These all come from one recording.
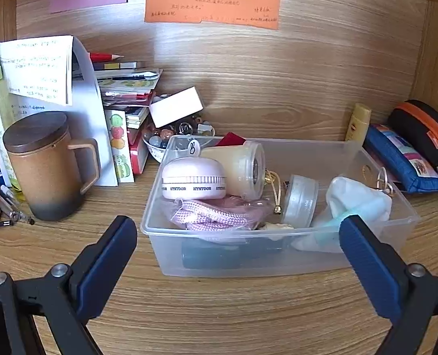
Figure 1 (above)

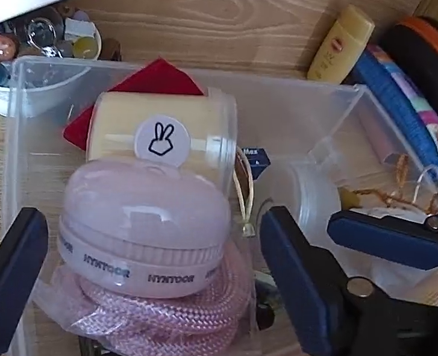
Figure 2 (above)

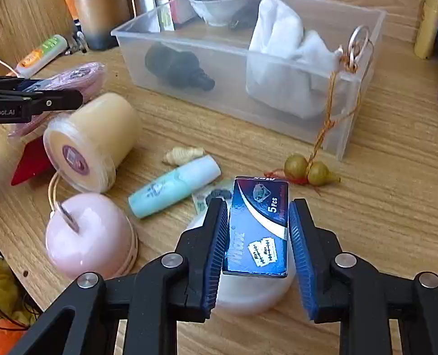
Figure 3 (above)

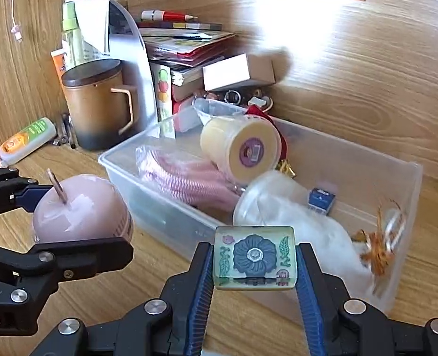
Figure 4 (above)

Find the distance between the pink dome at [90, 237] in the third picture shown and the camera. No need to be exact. 151 millimeters
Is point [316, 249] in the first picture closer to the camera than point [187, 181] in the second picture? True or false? false
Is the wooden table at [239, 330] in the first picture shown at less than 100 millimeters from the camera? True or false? false
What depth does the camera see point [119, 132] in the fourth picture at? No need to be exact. 396 millimeters
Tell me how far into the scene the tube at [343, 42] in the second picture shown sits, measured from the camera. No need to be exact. 355 millimeters
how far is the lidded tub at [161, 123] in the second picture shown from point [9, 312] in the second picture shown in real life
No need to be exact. 82 millimeters
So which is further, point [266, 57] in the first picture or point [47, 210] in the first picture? point [266, 57] in the first picture
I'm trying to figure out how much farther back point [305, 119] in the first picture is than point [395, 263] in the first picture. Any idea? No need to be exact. 356 millimeters
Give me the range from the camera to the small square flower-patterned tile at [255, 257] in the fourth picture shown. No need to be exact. 115 millimeters
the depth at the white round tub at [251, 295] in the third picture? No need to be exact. 129 millimeters
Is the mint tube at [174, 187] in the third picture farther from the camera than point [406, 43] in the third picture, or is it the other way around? point [406, 43] in the third picture
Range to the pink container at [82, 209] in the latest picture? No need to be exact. 141 millimeters
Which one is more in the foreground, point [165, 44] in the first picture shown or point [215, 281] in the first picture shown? point [215, 281] in the first picture shown
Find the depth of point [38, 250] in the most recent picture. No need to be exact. 112 millimeters
